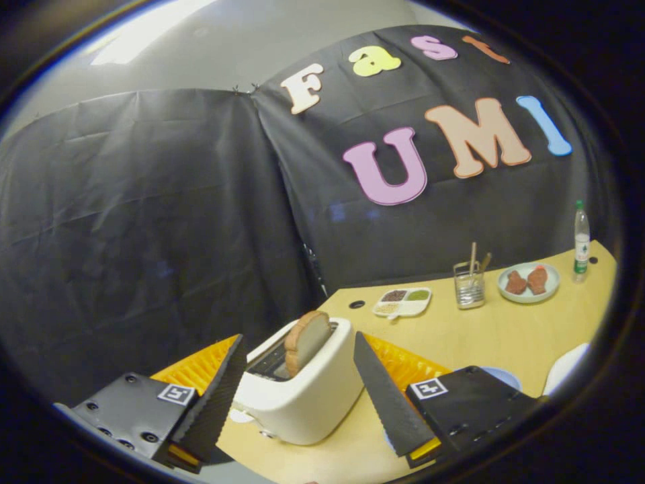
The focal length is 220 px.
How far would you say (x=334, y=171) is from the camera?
933 mm

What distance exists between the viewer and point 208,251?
2.284 feet

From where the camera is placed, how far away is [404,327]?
495 mm

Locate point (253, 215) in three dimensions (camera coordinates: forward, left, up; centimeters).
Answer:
(88.4, 28.6, 12.9)

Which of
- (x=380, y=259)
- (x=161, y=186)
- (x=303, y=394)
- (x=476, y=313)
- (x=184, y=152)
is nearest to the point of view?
(x=303, y=394)

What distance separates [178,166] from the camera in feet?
2.139

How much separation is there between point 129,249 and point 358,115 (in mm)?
1044

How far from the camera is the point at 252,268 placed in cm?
81.4

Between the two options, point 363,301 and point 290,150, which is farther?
point 290,150

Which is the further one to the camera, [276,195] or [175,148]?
[276,195]

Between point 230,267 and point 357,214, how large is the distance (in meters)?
0.567

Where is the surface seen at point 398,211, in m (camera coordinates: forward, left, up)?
(0.840, -0.303, 0.141)

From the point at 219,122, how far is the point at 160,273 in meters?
0.822

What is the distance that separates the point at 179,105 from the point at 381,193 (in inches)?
40.78

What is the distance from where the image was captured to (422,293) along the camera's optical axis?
614 millimetres

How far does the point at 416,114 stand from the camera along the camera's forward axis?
0.679 metres

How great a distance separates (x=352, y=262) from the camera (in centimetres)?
98.2

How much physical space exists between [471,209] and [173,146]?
1.167 metres

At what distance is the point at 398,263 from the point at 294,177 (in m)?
0.660

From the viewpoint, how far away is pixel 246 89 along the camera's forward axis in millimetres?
991

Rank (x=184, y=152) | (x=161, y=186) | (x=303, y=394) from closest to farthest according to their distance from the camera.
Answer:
(x=303, y=394)
(x=161, y=186)
(x=184, y=152)

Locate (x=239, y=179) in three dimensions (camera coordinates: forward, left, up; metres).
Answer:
(0.857, 0.347, 0.307)

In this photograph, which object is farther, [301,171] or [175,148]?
[301,171]
